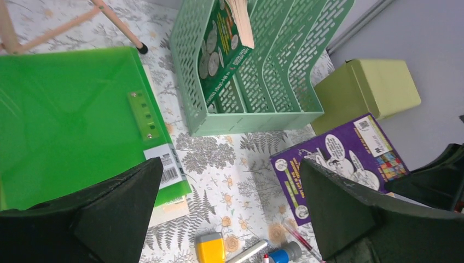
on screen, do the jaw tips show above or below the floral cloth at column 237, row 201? above
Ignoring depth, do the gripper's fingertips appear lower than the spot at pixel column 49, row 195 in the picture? no
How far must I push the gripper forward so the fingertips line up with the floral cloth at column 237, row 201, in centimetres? approximately 11.7 cm
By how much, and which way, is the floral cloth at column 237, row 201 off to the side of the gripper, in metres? right 0.011 m
